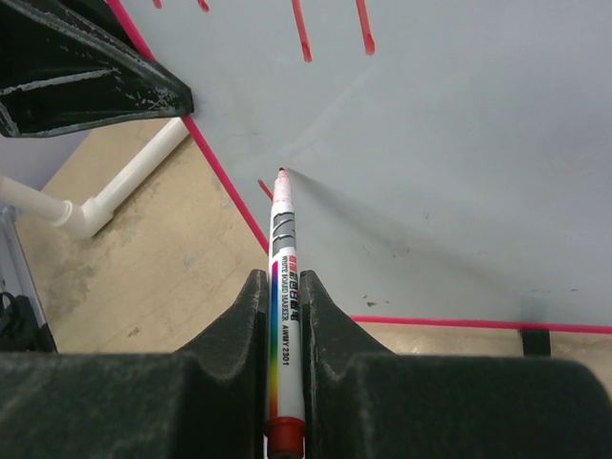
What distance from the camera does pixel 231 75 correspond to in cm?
17.8

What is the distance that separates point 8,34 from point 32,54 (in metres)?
0.010

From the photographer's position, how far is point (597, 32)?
0.428 ft

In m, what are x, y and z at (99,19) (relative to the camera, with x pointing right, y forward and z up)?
(-0.088, 0.173, 0.090)

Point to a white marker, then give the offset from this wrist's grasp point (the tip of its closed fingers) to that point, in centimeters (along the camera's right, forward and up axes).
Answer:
(283, 248), offset (0.0, -0.2, 2.2)

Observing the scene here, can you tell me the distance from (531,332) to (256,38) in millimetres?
207

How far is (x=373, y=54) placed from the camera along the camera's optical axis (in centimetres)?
15.5

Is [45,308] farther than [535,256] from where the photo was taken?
Yes

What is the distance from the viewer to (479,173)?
17.6cm

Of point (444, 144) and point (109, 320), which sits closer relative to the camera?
point (444, 144)

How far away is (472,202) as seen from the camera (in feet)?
0.614

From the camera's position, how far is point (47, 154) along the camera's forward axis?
0.601m

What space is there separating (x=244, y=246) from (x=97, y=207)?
8.31 inches

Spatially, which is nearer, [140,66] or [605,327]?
[140,66]

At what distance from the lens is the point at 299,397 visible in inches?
3.80

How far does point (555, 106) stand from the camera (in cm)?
14.8

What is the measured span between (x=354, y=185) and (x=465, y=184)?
0.163ft

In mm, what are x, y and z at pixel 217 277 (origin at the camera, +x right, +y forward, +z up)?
(-81, 377, -44)

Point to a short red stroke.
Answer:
[264, 188]
